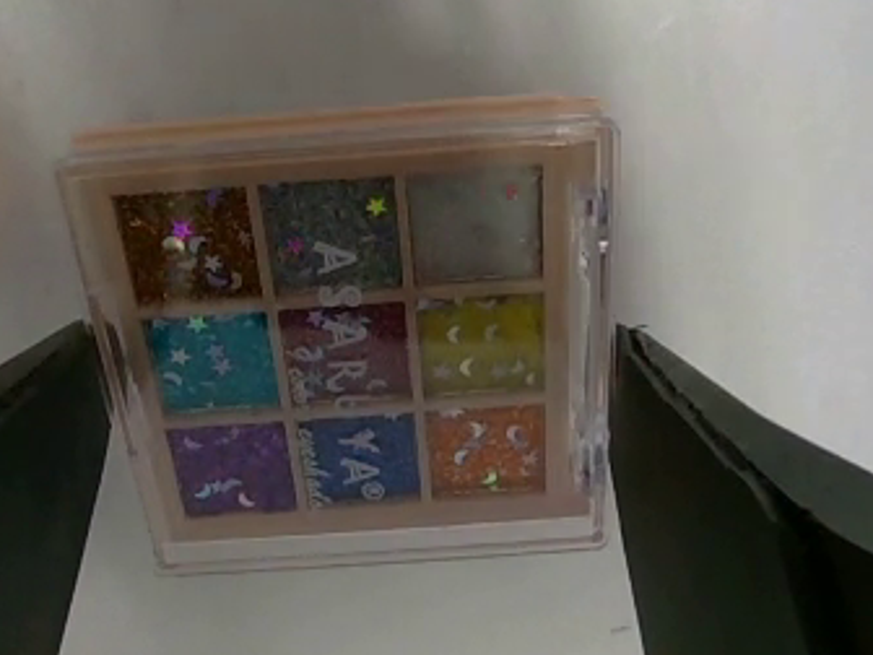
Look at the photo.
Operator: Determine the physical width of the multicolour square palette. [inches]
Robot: 2.7 inches
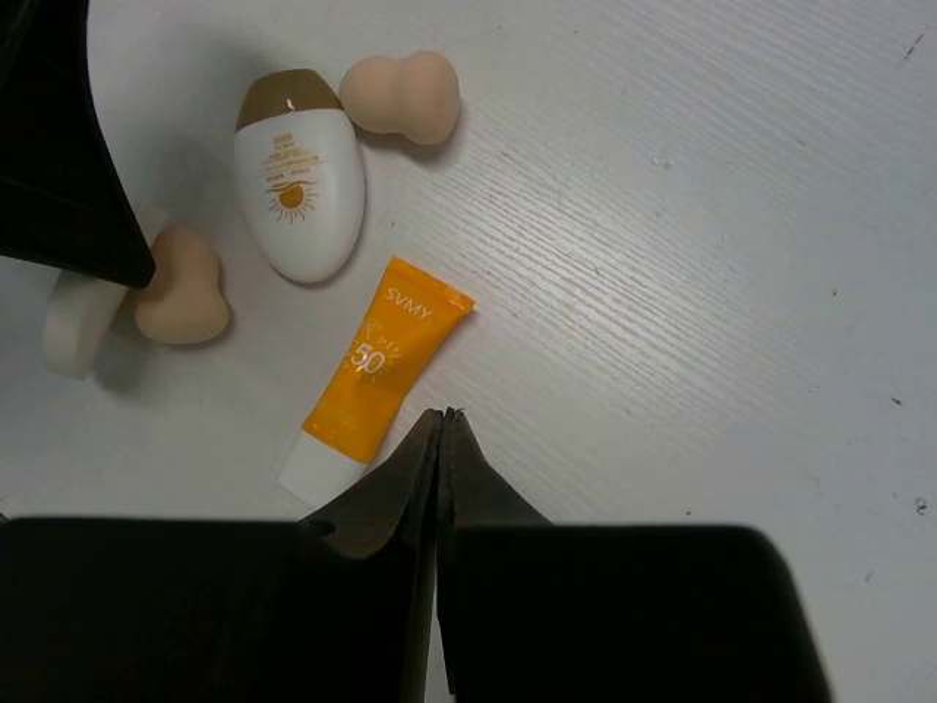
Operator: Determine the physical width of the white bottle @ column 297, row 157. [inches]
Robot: 2.4 inches
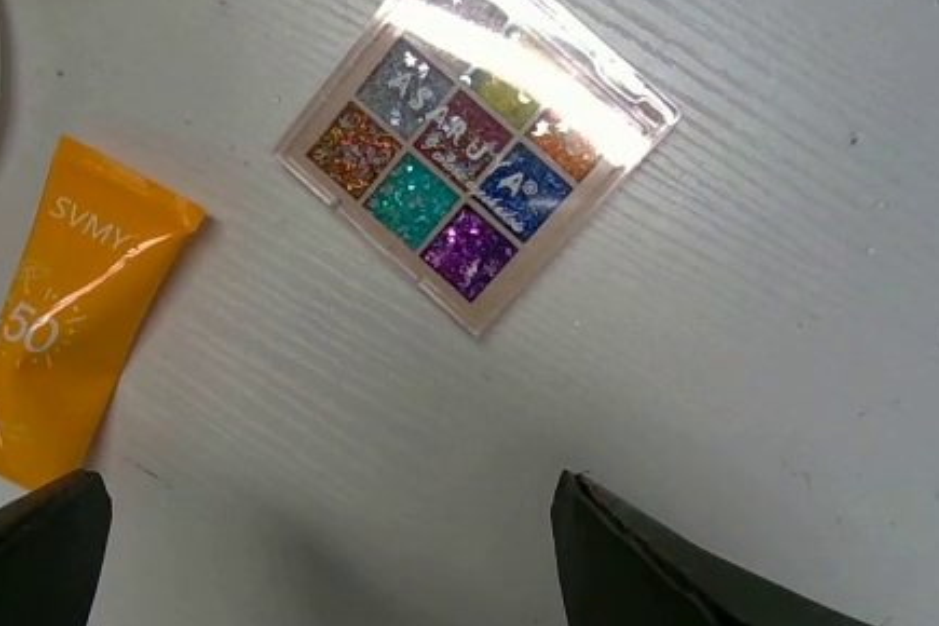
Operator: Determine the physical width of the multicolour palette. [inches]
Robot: 2.8 inches
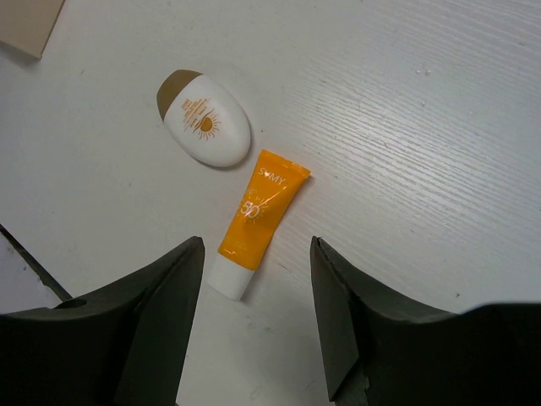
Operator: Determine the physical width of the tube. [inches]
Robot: 1.3 inches
